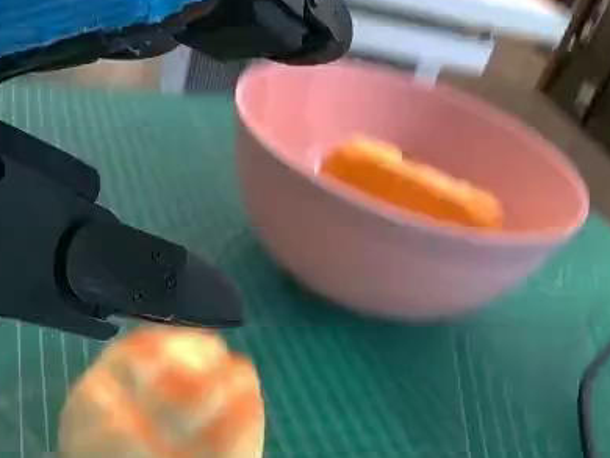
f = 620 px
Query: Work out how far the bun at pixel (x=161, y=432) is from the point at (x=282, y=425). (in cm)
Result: 8.4 centimetres
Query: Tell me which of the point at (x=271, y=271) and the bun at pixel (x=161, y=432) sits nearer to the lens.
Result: the bun at pixel (x=161, y=432)
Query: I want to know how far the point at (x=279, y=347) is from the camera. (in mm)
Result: 313 millimetres
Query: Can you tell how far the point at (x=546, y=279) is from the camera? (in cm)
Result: 45.3 centimetres
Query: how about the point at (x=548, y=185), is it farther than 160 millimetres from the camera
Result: yes
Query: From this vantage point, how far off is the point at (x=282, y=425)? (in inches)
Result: 10.8 inches
